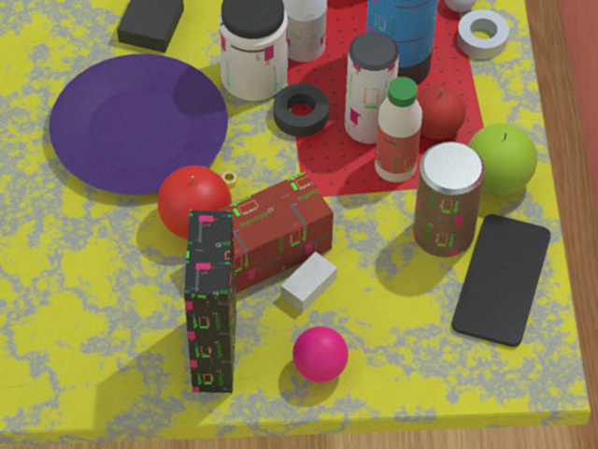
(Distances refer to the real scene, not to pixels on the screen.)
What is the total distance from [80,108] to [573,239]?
1.264m

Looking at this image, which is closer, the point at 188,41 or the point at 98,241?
the point at 98,241

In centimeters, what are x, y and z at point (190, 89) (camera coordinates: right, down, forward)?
(-12.2, -15.2, 192.6)

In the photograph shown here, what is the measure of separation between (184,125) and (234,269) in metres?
0.230

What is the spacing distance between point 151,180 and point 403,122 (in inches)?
11.10

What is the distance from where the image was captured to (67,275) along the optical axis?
1.796 metres

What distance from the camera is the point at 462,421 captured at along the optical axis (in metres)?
1.714

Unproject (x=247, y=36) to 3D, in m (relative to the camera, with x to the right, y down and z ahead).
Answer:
(-0.056, -0.201, 1.838)

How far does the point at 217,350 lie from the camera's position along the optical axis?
164.8 cm

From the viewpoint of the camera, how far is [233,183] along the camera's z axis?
1857mm

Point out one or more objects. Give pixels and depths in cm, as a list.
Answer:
- ball (320,354): 168.4 cm

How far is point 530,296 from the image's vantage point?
5.829 ft

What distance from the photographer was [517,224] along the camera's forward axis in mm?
1827

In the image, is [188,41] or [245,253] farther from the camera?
[188,41]

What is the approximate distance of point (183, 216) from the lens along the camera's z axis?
1.770 metres

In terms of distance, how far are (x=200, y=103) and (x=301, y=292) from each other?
0.917 ft

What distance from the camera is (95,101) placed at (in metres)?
1.920

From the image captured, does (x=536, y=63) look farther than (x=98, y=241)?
Yes
